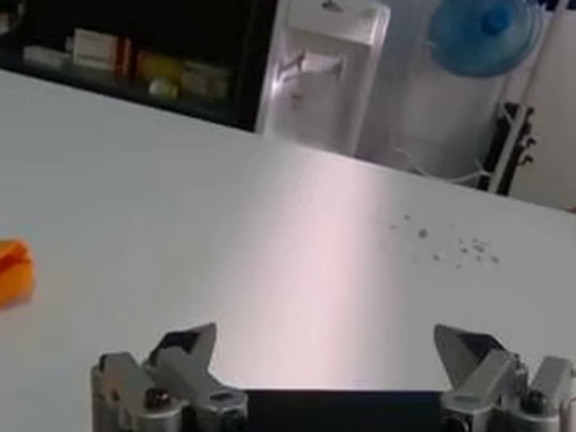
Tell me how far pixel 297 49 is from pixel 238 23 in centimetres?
39.8

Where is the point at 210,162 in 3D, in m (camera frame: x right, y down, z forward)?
(-0.080, -0.056, 0.601)

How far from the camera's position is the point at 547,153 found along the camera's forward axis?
6.260 ft

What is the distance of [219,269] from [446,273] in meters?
0.200

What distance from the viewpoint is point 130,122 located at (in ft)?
2.151

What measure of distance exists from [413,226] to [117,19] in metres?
1.641

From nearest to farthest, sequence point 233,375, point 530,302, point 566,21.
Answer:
point 233,375, point 530,302, point 566,21

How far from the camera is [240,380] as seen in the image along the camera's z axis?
341mm

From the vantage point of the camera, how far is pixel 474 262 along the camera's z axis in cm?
52.4

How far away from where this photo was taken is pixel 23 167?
514mm

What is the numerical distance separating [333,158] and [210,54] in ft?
4.403

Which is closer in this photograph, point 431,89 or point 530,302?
point 530,302

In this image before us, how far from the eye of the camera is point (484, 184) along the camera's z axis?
1.721 metres

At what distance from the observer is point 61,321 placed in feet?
1.163

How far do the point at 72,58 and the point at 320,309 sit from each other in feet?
5.623

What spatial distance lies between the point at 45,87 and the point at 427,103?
1415mm

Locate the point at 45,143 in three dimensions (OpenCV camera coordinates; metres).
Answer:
(-0.237, -0.071, 0.565)

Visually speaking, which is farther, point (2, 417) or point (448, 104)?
point (448, 104)

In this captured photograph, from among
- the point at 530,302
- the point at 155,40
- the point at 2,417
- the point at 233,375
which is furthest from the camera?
the point at 155,40

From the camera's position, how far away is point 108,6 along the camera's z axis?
74.17 inches

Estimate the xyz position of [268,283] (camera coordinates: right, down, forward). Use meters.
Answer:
(-0.015, 0.051, 0.432)

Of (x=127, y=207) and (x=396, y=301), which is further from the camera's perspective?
(x=127, y=207)

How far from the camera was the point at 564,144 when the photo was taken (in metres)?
1.888
